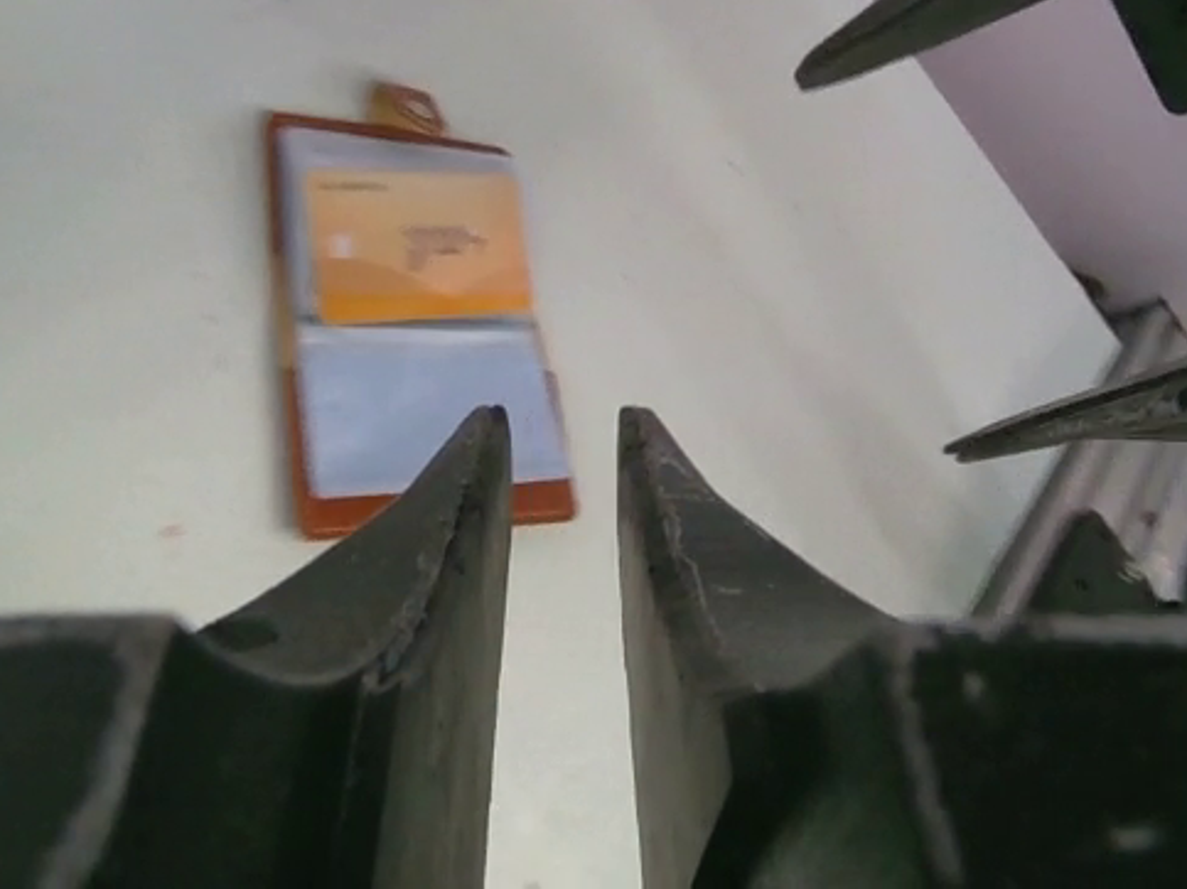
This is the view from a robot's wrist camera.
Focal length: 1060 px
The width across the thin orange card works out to five centimetres.
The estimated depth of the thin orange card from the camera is thirty-eight centimetres.
